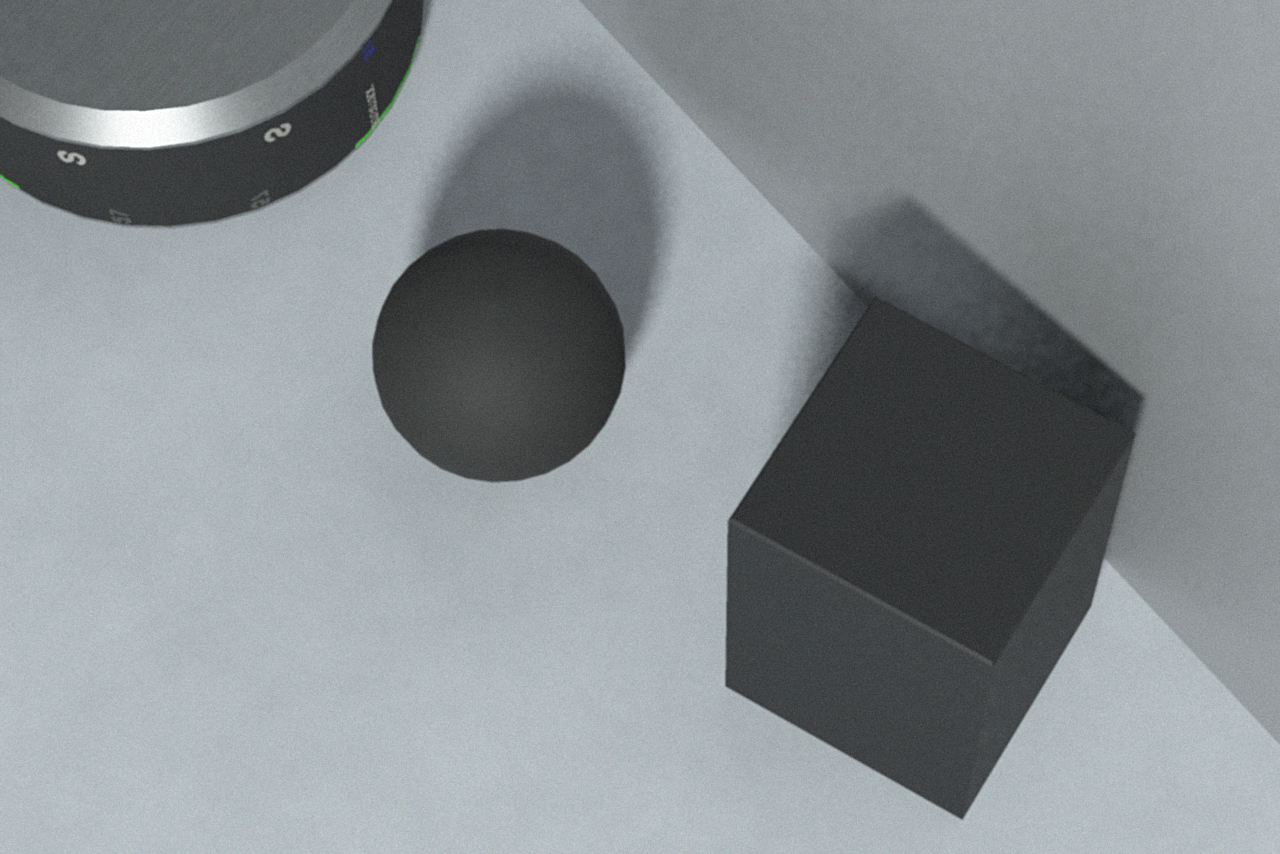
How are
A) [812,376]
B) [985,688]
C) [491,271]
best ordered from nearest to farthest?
[985,688], [491,271], [812,376]

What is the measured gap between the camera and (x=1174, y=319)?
483mm

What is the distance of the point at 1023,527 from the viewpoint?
492 millimetres

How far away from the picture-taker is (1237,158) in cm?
43.8

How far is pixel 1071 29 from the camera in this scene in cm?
45.5

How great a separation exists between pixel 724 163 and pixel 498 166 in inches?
1.49

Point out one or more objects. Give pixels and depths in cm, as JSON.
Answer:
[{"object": "block", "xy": [919, 554], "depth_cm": 49.0}]

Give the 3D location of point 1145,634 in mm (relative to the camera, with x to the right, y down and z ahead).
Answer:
(79, 33, 554)

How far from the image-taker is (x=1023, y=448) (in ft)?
1.630

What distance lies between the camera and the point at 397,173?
0.592 m

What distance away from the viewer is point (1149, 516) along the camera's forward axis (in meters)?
0.533

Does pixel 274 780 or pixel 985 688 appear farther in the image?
pixel 274 780

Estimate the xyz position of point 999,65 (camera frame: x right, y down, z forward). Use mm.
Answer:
(49, -49, 480)

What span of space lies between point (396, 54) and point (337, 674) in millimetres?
105

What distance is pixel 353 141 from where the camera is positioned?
586 mm

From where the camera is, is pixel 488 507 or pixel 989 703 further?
pixel 488 507

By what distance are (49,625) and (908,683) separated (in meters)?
0.141

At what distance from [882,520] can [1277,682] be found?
3.04 inches
